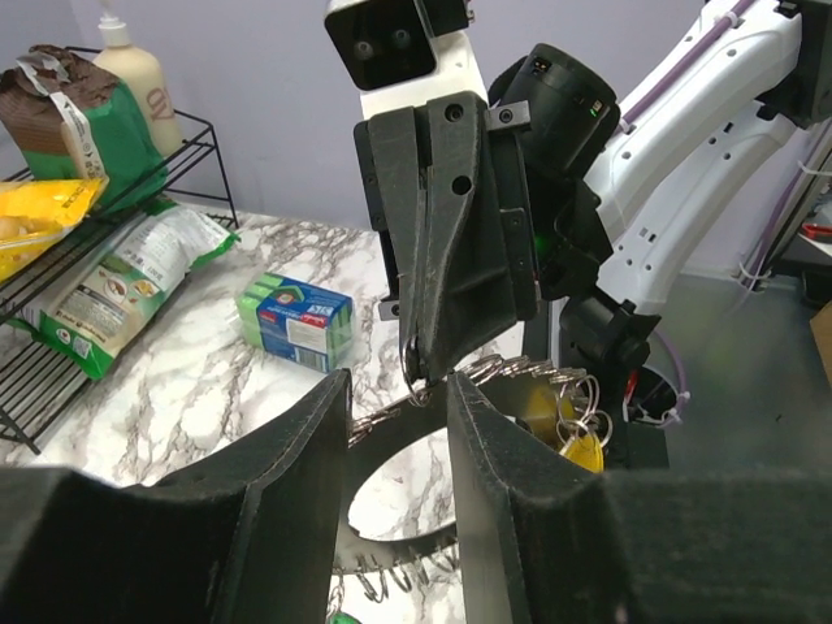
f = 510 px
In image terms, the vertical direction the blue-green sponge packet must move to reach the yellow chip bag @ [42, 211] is up.
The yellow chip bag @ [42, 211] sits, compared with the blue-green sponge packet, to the left in the photo.
